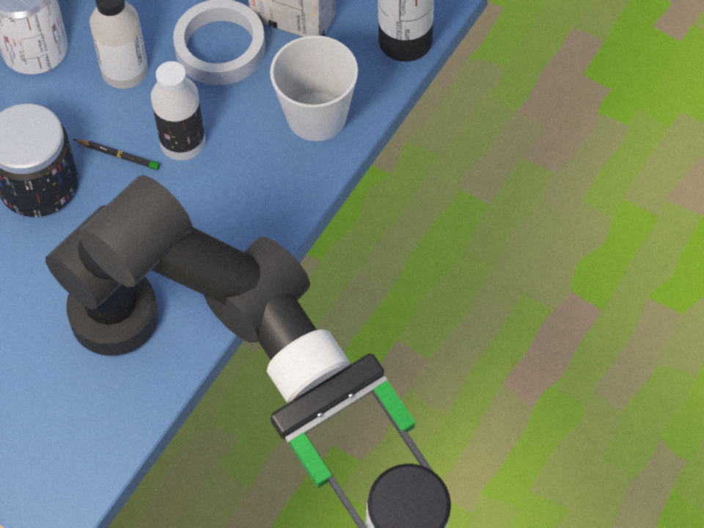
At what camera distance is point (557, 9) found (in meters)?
2.978

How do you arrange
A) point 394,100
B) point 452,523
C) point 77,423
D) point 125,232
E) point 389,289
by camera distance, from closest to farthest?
point 125,232 < point 77,423 < point 394,100 < point 452,523 < point 389,289

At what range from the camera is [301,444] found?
5.685 ft

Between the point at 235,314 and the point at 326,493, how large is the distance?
0.862 meters

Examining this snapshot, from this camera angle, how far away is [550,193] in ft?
9.220

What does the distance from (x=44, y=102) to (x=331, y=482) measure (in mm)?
599

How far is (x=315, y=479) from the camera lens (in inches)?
67.79

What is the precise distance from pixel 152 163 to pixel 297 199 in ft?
0.522

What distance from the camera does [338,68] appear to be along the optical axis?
6.629ft

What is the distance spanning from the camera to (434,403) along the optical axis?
2644mm

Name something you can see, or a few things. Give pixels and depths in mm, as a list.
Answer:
- cup [314,83]: 2051 mm
- pencil [119,154]: 2021 mm

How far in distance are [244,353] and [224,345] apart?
2.547ft

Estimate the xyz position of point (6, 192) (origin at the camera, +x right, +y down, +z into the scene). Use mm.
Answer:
(-356, -74, 1958)

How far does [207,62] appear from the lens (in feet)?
6.757

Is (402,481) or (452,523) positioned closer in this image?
(402,481)

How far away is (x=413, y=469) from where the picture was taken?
66.13 inches

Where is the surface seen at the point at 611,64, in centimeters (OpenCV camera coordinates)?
(40.1, -30.8, 292.5)

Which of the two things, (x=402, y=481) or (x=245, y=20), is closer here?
(x=402, y=481)
